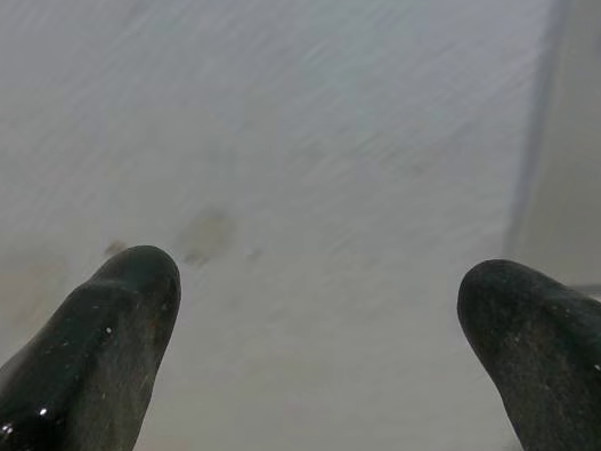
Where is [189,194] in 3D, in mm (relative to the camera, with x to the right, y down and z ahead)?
(-43, -12, 178)

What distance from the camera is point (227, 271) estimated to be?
19.1 centimetres

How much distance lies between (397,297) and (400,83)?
0.090 meters

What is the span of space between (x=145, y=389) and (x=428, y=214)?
0.141 meters

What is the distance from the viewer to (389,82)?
0.566ft

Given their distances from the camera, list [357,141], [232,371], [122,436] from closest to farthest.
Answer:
[122,436]
[357,141]
[232,371]

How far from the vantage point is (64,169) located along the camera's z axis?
0.168m

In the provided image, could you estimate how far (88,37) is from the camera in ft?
0.507

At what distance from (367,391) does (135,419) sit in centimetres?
16.4

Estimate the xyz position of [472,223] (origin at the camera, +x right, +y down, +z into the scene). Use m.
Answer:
(0.072, -0.001, 0.196)

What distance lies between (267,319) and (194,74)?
10.4 cm

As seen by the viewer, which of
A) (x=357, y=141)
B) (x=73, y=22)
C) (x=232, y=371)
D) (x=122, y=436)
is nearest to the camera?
(x=122, y=436)

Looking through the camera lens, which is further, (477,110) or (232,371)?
(232,371)

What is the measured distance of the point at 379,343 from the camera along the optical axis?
213mm

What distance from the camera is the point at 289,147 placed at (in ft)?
0.579

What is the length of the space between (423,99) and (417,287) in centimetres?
7.9

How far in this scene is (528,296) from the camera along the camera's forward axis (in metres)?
0.082

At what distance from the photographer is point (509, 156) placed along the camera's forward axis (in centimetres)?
18.7

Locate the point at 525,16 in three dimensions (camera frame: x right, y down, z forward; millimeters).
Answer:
(80, -75, 169)

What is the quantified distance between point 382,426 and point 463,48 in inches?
6.91

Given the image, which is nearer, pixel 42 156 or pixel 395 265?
pixel 42 156

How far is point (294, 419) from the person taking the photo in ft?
0.730

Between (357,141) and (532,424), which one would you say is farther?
(357,141)
